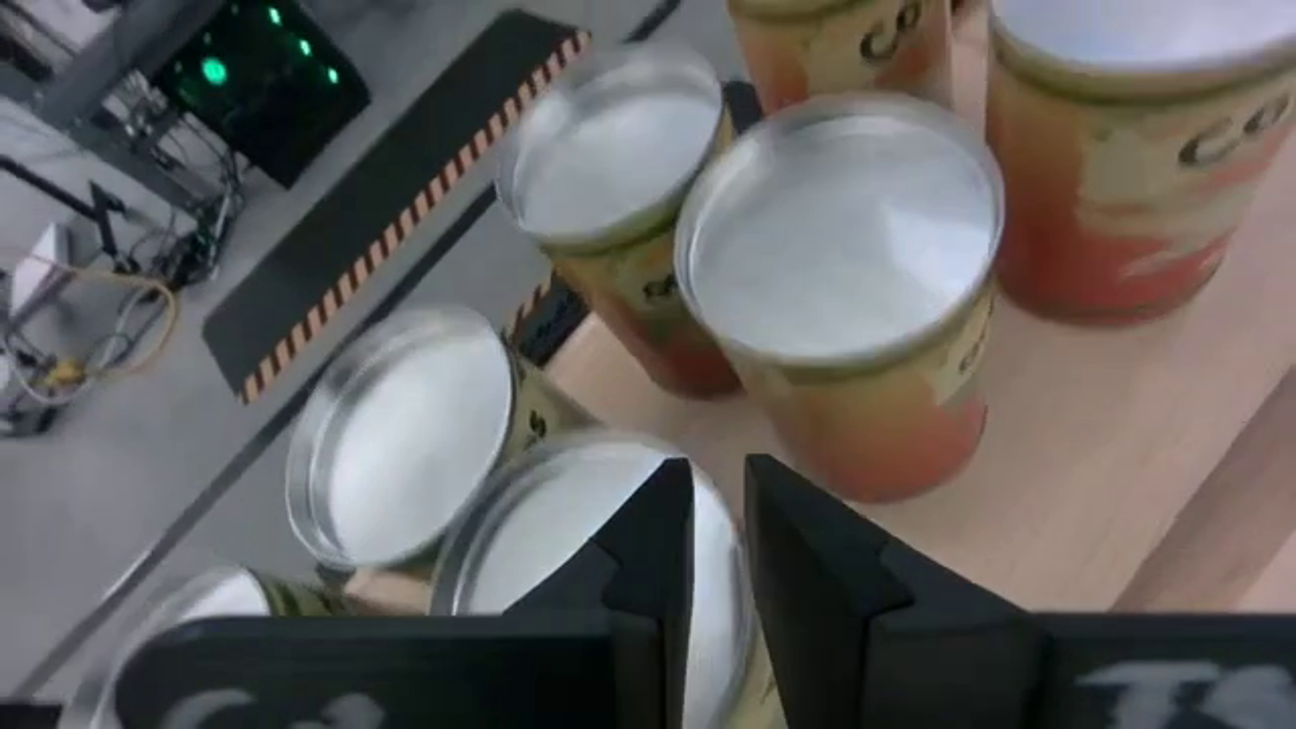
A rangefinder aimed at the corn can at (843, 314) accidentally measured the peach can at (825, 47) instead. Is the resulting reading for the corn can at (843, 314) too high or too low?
too high
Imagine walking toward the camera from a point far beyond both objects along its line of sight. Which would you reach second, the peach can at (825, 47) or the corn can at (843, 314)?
the corn can
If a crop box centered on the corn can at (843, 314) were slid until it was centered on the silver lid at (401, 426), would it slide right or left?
left
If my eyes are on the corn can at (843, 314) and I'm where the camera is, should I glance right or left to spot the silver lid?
left
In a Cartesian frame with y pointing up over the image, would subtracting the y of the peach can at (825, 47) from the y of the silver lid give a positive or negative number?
negative
